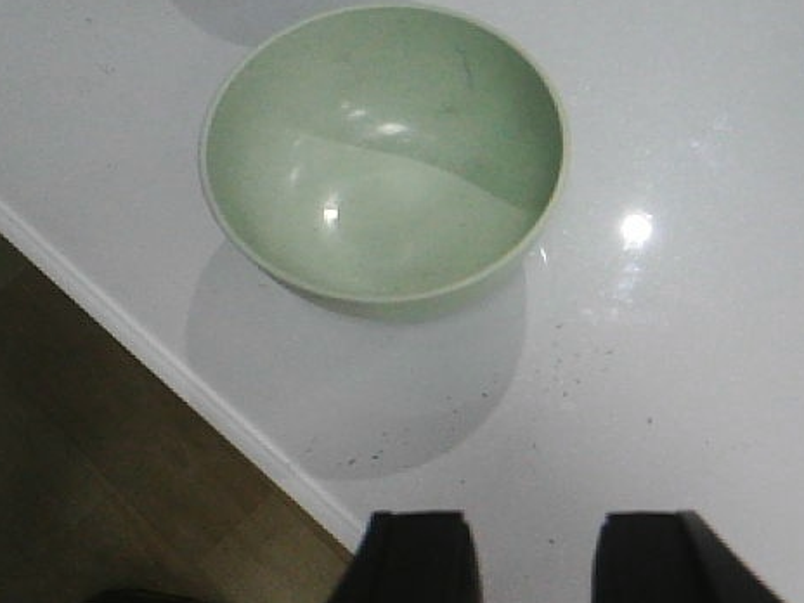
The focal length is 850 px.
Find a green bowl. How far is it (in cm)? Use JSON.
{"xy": [385, 142], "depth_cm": 37.0}
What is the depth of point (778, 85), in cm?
40.8
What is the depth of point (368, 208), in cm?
35.8
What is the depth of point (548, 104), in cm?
31.5
